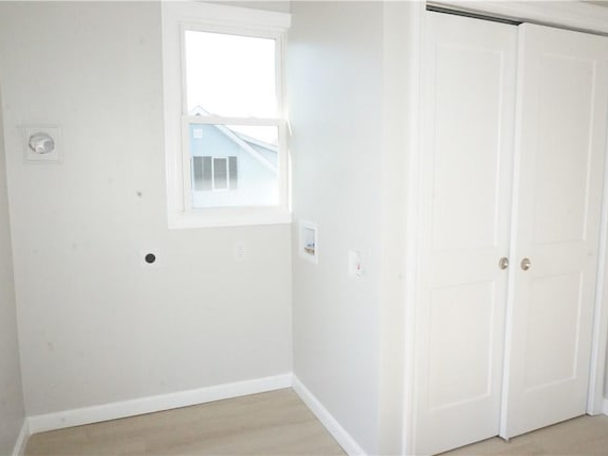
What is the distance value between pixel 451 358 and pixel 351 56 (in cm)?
154

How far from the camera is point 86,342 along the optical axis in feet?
8.81

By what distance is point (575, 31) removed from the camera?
2428 mm

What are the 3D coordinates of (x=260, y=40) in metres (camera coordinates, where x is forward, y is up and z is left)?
(2.94, 1.18, 0.27)

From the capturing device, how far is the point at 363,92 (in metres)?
2.14

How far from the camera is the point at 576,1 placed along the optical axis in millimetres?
2368

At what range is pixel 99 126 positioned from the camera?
8.48 ft

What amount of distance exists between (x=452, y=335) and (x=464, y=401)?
37 cm

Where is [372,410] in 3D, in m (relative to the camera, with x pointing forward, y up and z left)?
(2.19, -0.85, -0.32)

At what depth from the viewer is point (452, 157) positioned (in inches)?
85.4

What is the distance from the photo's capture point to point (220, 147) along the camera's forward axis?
115 inches

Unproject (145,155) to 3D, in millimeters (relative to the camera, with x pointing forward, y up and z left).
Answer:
(2683, 414, 901)

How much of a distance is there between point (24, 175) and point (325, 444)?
2.14m

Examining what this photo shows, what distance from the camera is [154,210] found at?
2.73 metres

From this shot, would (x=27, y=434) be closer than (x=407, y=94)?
No

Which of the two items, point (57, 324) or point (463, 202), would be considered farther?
point (57, 324)

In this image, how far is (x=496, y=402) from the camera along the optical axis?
2.47 meters

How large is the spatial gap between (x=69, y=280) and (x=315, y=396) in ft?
5.12

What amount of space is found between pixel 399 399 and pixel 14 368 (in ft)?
6.42

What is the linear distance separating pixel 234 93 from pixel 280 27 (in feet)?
1.62
